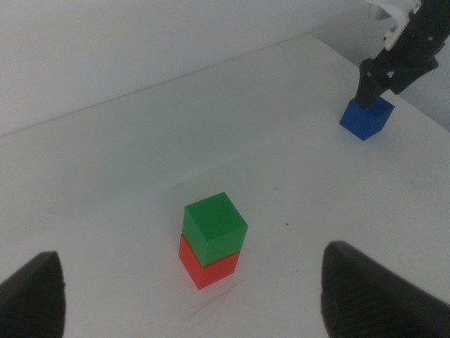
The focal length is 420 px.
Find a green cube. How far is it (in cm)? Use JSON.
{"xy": [215, 225], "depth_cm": 44.0}
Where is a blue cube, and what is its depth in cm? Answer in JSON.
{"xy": [363, 121], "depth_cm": 67.6}
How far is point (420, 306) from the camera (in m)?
0.082
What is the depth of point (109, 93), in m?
0.727
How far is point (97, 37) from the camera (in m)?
0.643
